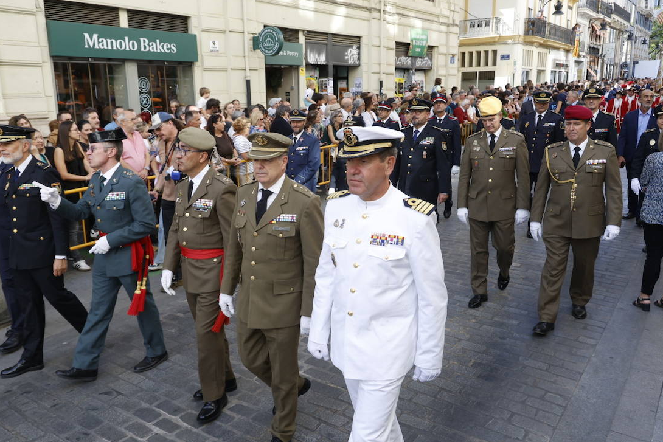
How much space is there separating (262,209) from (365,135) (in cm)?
106

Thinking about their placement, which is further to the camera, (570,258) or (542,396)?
(570,258)

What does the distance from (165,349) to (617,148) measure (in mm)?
9169

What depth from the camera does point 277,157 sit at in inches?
138

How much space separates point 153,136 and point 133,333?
4856 millimetres

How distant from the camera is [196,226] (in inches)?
161

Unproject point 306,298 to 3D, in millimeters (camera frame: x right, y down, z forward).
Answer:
(-159, 489, 3449)

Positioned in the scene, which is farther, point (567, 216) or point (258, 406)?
point (567, 216)

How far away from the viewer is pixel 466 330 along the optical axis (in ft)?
18.6

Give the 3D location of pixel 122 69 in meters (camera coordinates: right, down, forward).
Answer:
(-5.03, -3.66, 12.79)

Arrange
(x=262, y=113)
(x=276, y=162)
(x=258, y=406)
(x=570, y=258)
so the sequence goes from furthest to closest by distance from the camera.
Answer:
1. (x=262, y=113)
2. (x=570, y=258)
3. (x=258, y=406)
4. (x=276, y=162)

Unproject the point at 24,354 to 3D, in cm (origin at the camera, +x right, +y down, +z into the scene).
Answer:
(-278, 121, 478)

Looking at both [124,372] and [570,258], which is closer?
[124,372]

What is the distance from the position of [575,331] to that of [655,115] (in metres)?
5.73

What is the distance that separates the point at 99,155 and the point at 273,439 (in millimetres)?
2654

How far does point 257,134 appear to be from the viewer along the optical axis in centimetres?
349

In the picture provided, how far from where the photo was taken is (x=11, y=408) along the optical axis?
13.8ft

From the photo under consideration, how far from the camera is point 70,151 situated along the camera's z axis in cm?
766

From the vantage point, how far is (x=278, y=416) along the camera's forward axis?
142 inches

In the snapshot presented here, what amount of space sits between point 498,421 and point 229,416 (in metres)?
2.01

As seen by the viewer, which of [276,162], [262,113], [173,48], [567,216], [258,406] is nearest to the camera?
[276,162]

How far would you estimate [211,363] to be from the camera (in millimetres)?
4023

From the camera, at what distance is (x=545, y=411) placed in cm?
421
